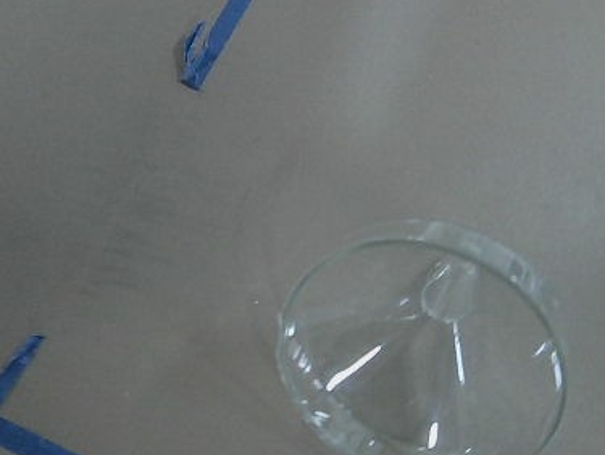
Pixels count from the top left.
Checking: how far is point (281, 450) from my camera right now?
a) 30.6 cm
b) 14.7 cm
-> a
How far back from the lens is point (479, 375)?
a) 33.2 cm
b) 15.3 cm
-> a
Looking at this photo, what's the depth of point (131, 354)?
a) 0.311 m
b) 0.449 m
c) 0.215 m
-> a
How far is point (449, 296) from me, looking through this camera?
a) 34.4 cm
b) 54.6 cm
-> a
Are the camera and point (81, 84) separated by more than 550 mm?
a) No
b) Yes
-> a
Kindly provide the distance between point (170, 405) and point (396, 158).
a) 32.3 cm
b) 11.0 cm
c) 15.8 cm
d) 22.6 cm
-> c
